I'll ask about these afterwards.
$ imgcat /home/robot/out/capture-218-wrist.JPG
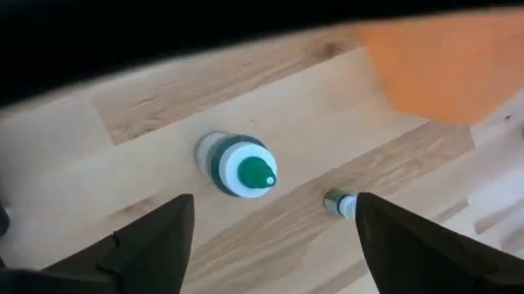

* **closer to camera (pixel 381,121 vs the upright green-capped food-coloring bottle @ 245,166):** upright green-capped food-coloring bottle @ 245,166
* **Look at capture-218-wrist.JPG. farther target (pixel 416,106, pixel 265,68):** pixel 416,106
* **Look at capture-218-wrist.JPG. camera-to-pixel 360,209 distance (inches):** 4.1
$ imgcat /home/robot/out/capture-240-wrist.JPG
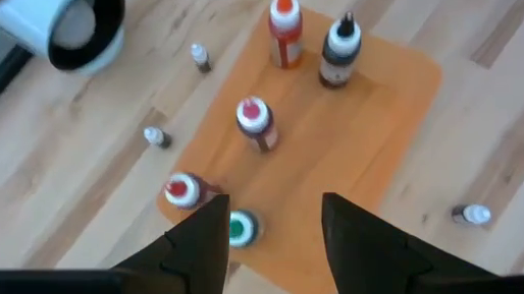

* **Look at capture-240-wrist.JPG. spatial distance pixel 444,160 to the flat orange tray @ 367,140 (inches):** 3.3
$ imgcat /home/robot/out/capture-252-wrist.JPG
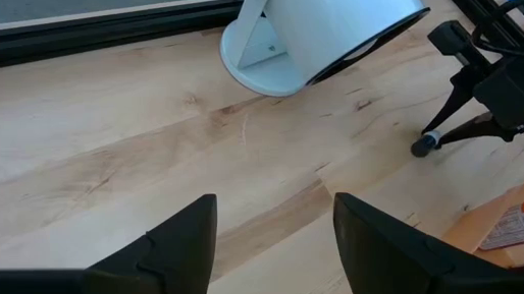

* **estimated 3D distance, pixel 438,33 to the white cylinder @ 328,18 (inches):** 6.6
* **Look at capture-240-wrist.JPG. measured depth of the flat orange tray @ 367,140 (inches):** 14.8
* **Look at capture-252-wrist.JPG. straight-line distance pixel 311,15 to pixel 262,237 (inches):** 6.9
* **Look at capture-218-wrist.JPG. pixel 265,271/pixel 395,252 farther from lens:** pixel 265,271
